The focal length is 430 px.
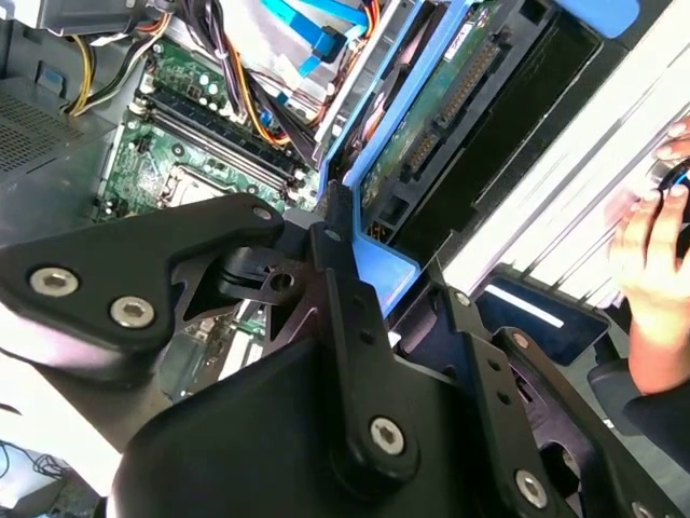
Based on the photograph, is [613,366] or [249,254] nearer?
[249,254]

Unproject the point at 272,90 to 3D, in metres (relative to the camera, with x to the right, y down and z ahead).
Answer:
(-0.054, -0.125, 0.322)

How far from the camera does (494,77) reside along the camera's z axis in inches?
4.46

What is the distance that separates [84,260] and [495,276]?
1.410ft

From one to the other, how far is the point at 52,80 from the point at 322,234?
384mm

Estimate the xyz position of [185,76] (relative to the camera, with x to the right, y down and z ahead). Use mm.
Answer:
(-132, -150, 356)

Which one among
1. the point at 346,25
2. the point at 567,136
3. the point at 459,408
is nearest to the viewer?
the point at 459,408

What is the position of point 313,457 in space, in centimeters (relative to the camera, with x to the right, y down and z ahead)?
(-0.5, 3.1, 6.5)

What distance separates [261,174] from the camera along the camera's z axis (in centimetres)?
38.8

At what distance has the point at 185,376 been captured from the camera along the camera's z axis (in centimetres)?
40.7

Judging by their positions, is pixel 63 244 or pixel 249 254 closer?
pixel 63 244

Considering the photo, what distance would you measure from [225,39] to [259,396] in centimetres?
29.2

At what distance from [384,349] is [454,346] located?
0.093 feet

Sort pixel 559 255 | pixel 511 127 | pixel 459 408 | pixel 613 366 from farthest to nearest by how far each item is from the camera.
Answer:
pixel 613 366 → pixel 559 255 → pixel 511 127 → pixel 459 408

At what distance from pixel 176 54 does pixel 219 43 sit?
0.277 feet

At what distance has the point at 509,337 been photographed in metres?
0.12

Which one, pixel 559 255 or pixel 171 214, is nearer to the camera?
pixel 171 214

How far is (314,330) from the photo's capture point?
0.09m

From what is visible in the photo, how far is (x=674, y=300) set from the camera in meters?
0.41

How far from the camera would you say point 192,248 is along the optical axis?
0.09m

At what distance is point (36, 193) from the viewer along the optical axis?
30.7 cm

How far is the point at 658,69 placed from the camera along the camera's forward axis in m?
0.36
